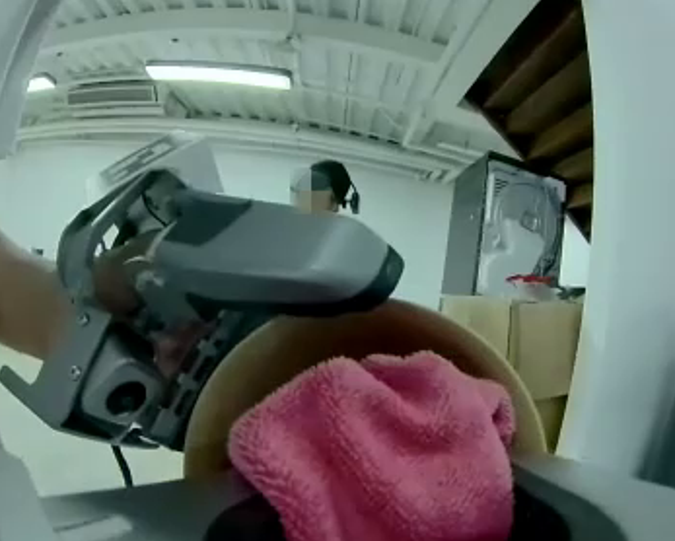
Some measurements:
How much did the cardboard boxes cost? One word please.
Unknown
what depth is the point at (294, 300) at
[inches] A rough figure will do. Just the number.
3
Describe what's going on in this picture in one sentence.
A wrist-level view in a white-walled room shows a pink fluffy cloth in front of a round tan bowl-like object, with a grey gripper device beside it and a person and boxes in the background.
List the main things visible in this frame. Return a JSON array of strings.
["pink cloth", "round tan bowl-like object", "grey gripper device", "arm", "person with dark headwear", "cardboard boxes", "dark grey appliance-like cabinet", "ceiling lights", "wooden stairs"]
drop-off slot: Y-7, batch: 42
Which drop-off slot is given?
The drop-off slot is Y-7.
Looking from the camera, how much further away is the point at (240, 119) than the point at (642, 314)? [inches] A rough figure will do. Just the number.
107
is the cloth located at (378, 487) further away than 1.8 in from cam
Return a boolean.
true
